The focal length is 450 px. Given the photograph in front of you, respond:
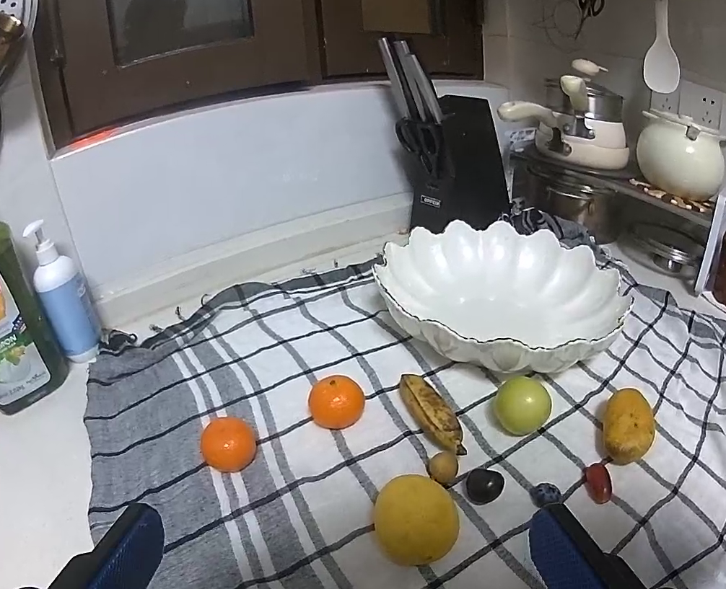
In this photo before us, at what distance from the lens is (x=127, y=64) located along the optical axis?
48.1 cm

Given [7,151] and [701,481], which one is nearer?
[701,481]

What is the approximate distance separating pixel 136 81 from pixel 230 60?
0.129 metres

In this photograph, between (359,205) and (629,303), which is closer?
(629,303)

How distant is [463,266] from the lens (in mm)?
577

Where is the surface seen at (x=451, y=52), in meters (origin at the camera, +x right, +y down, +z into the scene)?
(0.171, -0.480, 0.767)

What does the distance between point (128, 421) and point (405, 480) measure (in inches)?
11.25

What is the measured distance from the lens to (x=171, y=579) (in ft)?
0.788

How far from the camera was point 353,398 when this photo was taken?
362mm

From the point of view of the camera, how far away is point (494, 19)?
738 millimetres

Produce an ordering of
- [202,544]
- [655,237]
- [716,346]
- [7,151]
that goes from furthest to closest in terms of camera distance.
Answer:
[655,237] → [716,346] → [7,151] → [202,544]

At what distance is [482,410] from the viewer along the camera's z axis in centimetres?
38.0

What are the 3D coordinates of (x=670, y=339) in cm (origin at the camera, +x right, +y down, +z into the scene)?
(38.7, 3.7, 46.2)

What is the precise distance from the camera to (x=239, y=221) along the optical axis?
2.026 ft

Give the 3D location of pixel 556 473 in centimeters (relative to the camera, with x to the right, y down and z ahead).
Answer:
(15.7, 13.7, 31.1)

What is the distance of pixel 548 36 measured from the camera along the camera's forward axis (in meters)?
0.729

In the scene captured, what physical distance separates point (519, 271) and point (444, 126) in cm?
22.6

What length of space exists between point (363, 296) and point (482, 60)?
60.8 cm

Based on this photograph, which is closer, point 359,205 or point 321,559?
point 321,559

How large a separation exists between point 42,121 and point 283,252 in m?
0.400

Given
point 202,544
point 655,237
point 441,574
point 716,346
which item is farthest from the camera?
point 655,237

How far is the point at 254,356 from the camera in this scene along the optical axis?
18.41 inches

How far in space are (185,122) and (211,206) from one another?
126 millimetres
